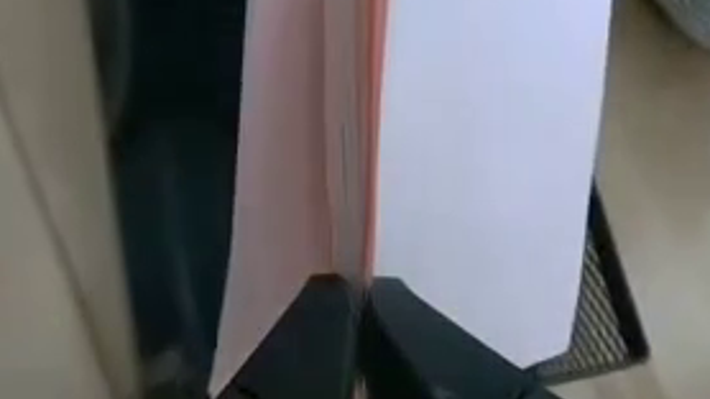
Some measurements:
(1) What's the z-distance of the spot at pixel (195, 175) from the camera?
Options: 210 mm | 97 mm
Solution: 210 mm
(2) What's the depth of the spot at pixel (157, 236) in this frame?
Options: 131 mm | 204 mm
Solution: 204 mm
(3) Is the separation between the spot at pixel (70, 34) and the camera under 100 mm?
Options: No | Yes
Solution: No
